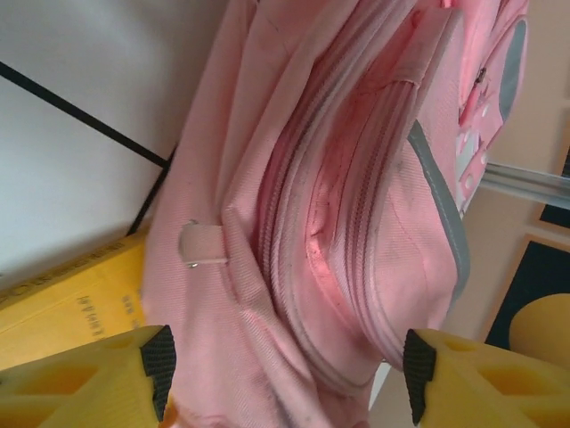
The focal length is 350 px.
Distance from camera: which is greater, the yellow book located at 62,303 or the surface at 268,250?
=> The yellow book located at 62,303
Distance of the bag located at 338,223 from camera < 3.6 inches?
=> No
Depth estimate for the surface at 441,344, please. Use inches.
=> 3.1 inches
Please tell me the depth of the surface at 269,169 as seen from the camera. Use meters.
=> 0.118 meters
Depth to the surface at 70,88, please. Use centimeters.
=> 13.1 centimeters
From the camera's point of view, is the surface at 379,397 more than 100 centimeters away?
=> No
